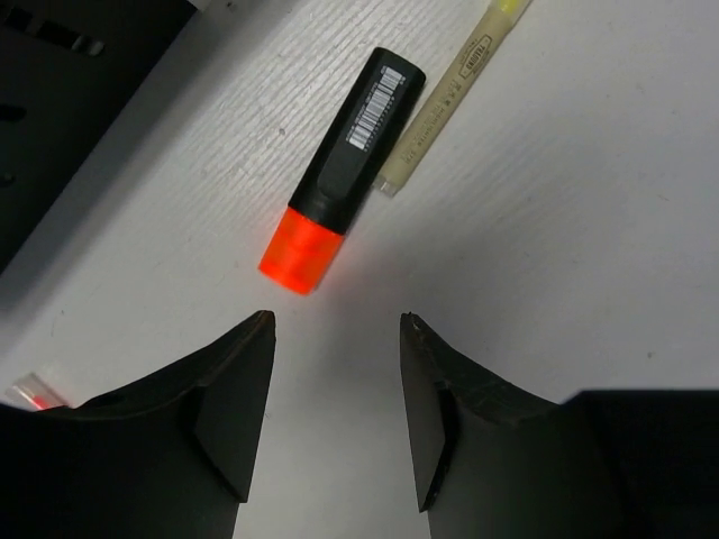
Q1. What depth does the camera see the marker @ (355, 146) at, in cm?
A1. Roughly 17.7 cm.

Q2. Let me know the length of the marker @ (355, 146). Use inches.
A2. About 4.1 in.

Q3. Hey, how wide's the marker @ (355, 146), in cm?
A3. Around 2.6 cm, I'd say.

